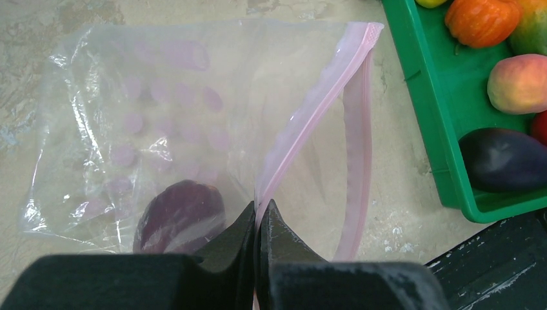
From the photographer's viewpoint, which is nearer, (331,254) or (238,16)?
(331,254)

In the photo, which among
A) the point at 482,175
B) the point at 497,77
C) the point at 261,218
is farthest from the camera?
the point at 497,77

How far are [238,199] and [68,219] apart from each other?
191 millimetres

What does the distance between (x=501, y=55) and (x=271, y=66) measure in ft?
1.08

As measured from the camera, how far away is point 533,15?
347 mm

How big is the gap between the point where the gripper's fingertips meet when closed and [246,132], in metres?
0.20

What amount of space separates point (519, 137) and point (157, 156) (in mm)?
413

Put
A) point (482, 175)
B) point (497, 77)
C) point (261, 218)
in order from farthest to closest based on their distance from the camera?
point (497, 77) → point (482, 175) → point (261, 218)

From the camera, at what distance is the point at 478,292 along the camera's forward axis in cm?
33.6

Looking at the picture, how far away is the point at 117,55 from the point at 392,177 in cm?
37.6

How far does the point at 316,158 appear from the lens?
34.6 cm

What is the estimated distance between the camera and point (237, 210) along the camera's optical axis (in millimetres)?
323

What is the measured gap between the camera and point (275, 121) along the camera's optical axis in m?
0.34

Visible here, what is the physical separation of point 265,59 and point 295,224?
0.21 m

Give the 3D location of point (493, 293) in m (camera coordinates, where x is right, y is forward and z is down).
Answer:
(0.265, 0.337, 0.167)

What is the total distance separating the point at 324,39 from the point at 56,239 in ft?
1.31

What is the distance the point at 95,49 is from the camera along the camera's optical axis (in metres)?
0.34

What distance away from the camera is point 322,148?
34.9 cm

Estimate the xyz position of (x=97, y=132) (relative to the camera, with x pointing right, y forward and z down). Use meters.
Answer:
(-0.213, 0.324, -0.030)

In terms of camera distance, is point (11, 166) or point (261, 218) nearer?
point (261, 218)

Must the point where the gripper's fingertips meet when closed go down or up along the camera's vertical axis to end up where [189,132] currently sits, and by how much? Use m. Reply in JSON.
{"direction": "up", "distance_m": 0.055}

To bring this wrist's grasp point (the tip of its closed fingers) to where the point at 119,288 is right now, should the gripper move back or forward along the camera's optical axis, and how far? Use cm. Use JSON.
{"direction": "back", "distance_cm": 11.8}

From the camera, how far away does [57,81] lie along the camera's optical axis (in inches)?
12.92

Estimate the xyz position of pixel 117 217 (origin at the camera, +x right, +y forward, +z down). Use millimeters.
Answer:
(-181, 311, 68)

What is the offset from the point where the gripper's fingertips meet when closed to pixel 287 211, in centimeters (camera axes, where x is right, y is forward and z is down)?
(1.9, 18.6, 4.1)

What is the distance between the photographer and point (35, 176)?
1.019ft

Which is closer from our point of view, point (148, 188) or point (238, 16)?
point (148, 188)
